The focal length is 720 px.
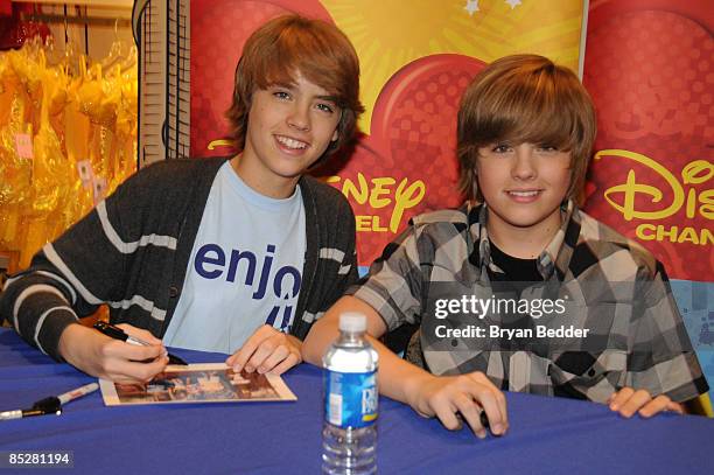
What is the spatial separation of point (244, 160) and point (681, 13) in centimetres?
161

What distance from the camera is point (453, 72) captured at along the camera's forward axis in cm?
265

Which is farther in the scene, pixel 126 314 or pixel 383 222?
pixel 383 222

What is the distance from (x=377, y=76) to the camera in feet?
8.69

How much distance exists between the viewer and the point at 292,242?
6.64ft

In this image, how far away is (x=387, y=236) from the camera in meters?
2.74

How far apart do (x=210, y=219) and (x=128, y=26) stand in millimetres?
1579

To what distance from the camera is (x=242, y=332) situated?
1.95 metres

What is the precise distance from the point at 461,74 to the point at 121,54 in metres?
1.41

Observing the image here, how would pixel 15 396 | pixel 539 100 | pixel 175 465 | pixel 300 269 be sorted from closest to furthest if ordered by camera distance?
pixel 175 465 → pixel 15 396 → pixel 539 100 → pixel 300 269

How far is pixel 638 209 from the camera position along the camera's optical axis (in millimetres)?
2596

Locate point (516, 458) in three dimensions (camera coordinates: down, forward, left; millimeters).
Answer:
(326, 1060, -236)

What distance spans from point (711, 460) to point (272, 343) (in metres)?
0.79

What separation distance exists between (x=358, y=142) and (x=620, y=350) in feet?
4.52

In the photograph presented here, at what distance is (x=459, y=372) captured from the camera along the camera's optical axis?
1.70 meters

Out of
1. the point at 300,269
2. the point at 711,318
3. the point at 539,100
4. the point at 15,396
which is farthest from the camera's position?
the point at 711,318

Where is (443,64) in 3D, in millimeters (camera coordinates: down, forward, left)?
(-638, 2645, -321)

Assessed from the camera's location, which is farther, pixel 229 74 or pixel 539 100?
pixel 229 74

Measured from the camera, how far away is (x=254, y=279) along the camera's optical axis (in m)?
1.96

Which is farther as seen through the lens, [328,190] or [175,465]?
[328,190]

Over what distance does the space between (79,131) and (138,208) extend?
1296mm

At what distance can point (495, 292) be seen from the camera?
172 cm

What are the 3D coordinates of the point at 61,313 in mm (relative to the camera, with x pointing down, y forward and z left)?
(154, 1454, 600)
